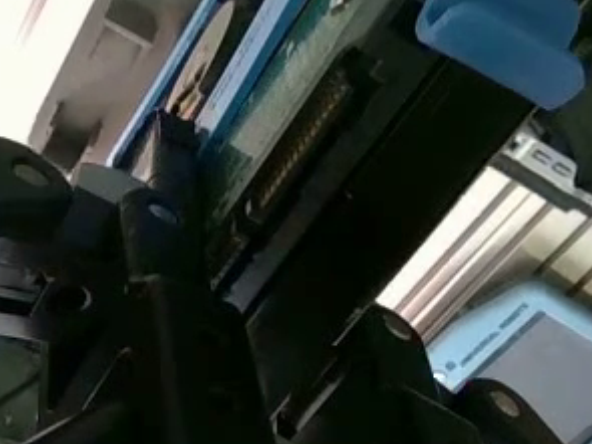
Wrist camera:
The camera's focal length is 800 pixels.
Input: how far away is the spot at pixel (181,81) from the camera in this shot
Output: approx. 200 millimeters
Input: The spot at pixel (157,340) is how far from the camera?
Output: approx. 87 millimeters
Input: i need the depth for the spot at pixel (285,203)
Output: approx. 115 millimeters
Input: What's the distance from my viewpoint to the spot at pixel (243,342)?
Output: approx. 95 millimeters
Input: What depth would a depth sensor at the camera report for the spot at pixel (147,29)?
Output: approx. 562 millimeters
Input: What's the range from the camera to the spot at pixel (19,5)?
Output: approx. 570 millimeters
